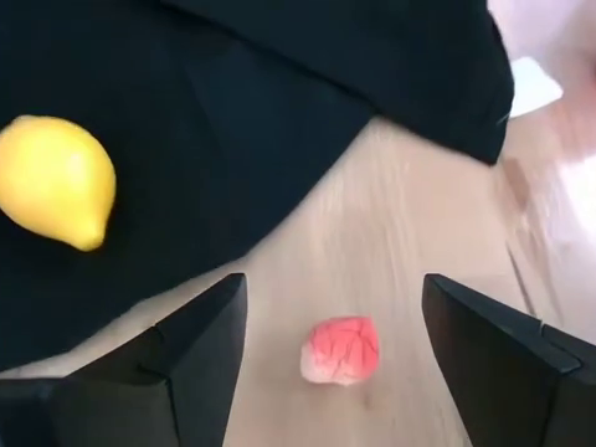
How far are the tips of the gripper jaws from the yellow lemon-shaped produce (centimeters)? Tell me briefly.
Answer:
I'd put it at 11.7 centimeters.
